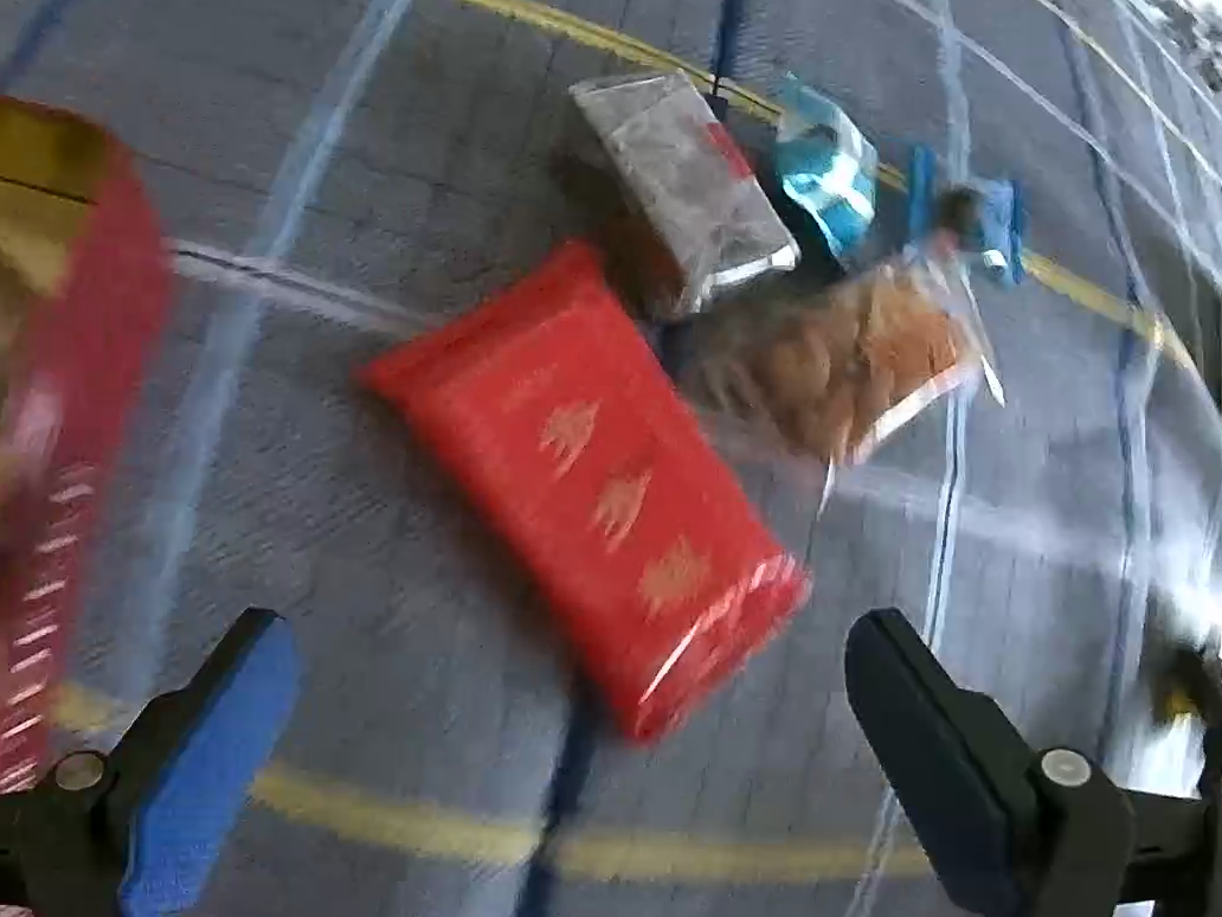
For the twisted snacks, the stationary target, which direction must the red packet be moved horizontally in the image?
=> Right
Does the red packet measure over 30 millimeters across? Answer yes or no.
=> Yes
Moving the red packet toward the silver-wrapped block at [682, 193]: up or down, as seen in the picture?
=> Up
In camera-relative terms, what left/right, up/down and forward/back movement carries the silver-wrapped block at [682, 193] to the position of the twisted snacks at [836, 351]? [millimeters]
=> 42 millimeters right; 36 millimeters down; 13 millimeters forward
